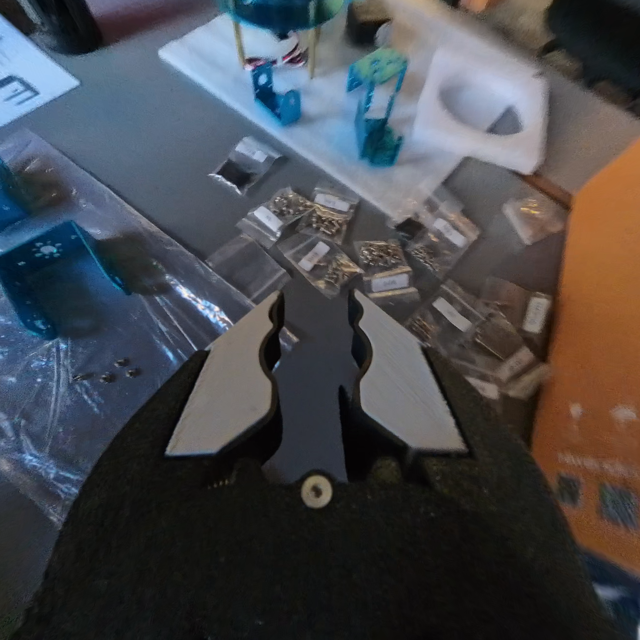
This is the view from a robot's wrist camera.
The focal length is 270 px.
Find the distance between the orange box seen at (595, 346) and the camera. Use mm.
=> ~168 mm
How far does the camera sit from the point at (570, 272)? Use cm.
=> ~21.6 cm
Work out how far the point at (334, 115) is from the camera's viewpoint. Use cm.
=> ~26.6 cm
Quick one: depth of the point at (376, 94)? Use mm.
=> ~278 mm
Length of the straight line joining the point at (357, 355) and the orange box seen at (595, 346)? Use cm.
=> ~16.6 cm
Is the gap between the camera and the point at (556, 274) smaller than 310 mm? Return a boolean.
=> true
